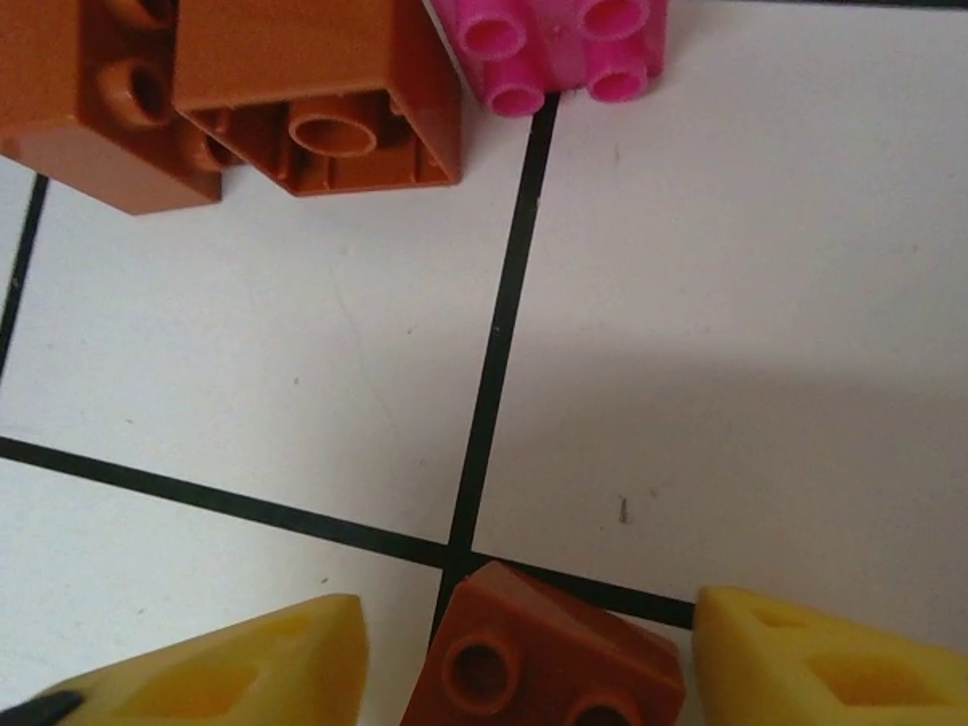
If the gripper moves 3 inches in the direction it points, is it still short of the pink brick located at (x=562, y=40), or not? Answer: Nope.
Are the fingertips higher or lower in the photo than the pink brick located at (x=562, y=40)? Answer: Lower.
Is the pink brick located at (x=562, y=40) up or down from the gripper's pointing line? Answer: Up.
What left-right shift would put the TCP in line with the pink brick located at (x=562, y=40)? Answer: Right 0.2 inches.
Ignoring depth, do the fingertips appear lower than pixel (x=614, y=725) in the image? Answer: Nope.
